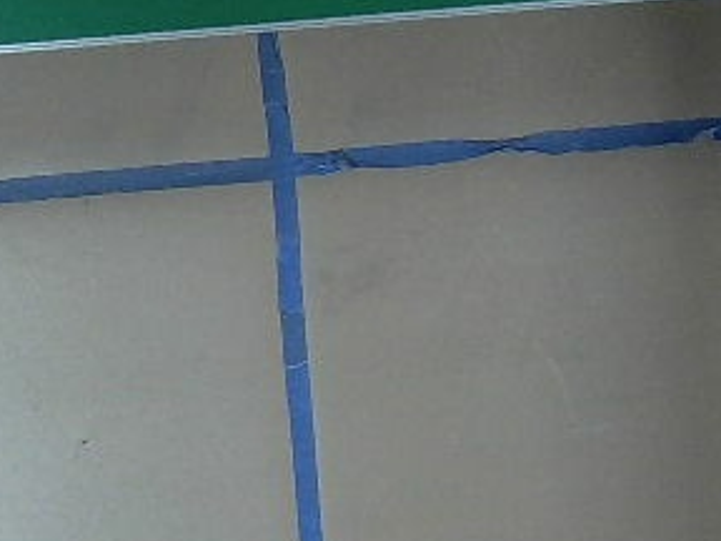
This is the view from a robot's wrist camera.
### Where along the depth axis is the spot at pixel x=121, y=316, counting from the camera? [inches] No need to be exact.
It's roughly 19 inches from the lens.

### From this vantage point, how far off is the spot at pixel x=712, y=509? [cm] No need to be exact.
It's about 52 centimetres away.

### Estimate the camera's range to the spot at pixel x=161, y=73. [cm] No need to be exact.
The camera is 48 centimetres from the spot at pixel x=161, y=73.

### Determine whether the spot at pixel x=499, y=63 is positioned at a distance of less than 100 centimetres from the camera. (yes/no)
Yes

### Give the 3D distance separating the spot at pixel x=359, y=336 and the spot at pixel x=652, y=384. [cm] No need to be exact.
About 13 centimetres apart.

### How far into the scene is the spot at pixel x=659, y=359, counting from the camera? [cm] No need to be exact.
I'd say 51 centimetres.

